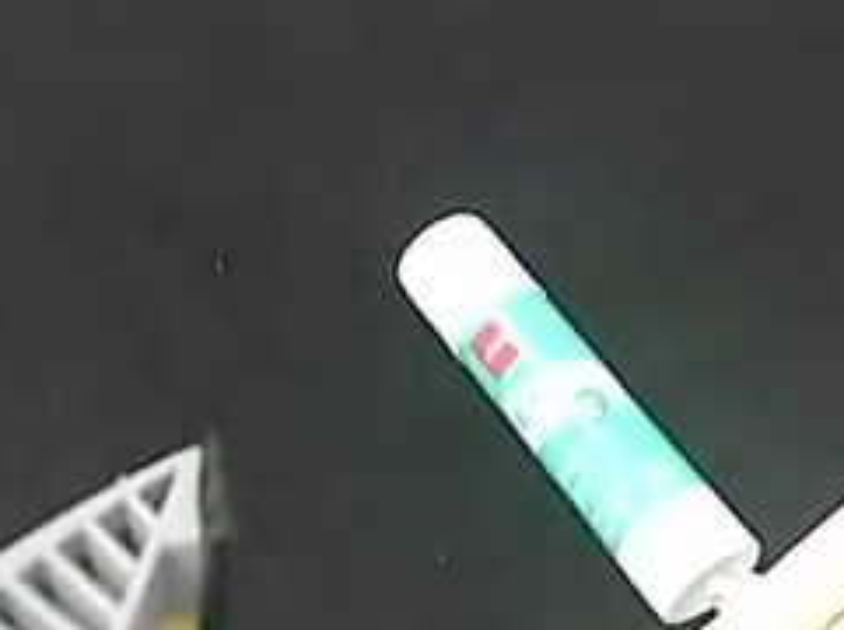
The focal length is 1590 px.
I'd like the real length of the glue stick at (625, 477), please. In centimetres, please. It's 8.2 cm long.
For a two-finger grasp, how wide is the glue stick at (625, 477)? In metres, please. My estimate is 0.019 m.
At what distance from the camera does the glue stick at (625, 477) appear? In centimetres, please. It's 26.6 cm away.
